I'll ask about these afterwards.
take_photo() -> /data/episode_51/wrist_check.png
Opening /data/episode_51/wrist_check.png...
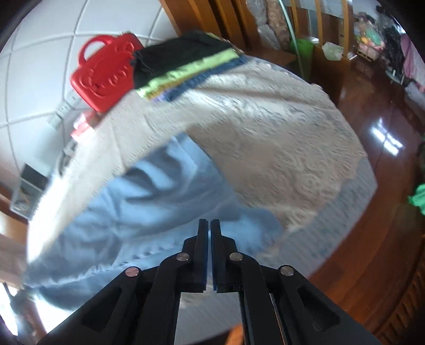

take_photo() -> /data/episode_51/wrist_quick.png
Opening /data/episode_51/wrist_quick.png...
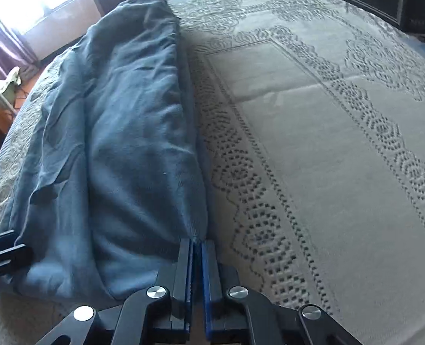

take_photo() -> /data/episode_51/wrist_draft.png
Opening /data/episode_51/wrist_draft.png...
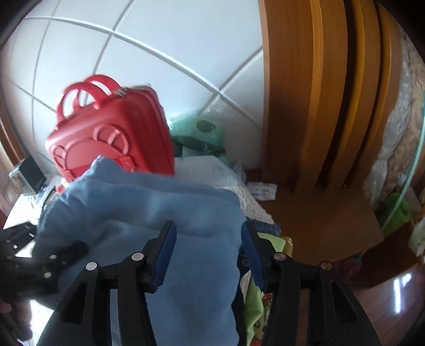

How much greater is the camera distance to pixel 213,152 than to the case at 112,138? 10.2 inches
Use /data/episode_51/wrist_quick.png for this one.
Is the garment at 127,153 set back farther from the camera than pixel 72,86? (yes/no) No
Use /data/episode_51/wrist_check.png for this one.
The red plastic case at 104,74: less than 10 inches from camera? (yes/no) No
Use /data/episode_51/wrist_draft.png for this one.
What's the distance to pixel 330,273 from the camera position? 2.1 inches
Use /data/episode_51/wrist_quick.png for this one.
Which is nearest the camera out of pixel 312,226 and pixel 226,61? Pixel 312,226
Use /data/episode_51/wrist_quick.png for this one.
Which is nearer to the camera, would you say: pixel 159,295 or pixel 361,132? Pixel 159,295
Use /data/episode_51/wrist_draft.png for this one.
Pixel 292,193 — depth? 22.2 inches
